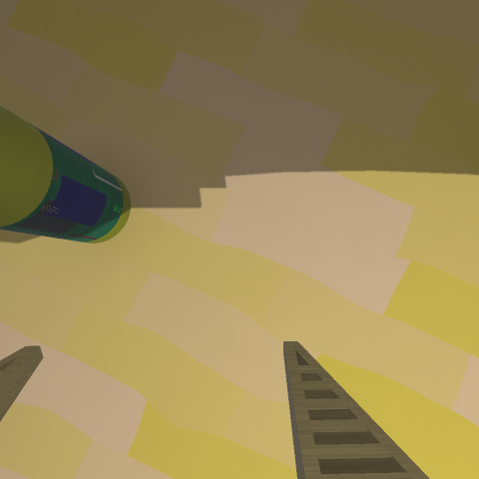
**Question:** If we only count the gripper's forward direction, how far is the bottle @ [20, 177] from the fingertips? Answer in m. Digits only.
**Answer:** 0.074

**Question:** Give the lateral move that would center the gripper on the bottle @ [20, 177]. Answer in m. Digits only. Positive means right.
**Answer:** -0.080

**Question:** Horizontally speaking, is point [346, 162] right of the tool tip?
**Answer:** Yes

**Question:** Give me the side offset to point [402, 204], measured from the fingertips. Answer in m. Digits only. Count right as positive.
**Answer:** 0.148

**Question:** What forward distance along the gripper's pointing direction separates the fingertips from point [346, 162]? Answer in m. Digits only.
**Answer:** 0.193

